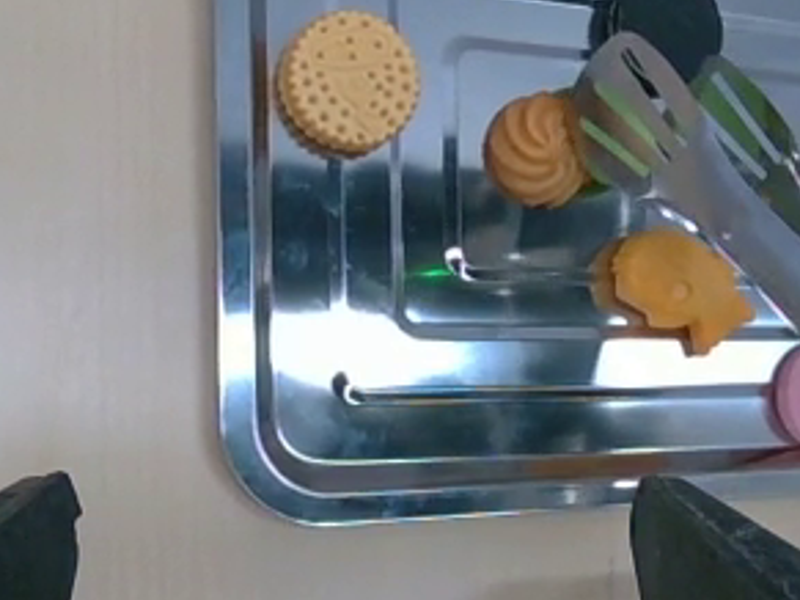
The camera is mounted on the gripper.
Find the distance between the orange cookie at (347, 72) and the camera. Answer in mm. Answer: The orange cookie at (347, 72) sits about 365mm away.
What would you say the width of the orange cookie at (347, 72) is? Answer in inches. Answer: Around 1.9in, I'd say.
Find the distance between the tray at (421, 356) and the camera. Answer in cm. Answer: 38.4cm.
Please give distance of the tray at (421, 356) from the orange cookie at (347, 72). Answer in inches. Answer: roughly 4.0in
